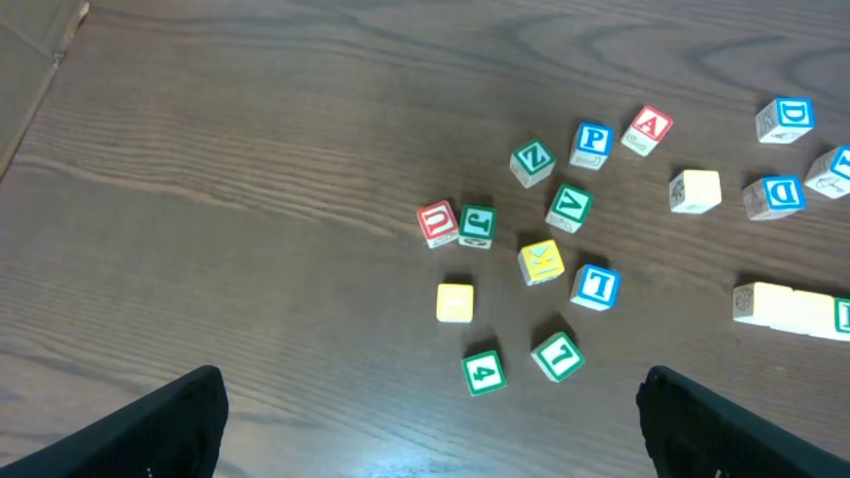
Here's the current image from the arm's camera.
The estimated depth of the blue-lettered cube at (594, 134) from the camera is 40.0 cm.
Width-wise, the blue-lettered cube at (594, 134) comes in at 3.5 cm.
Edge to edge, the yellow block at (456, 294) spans 3.1 cm.
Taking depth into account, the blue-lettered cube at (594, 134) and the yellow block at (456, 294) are 19.6 cm apart.
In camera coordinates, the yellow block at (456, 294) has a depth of 37.2 cm.
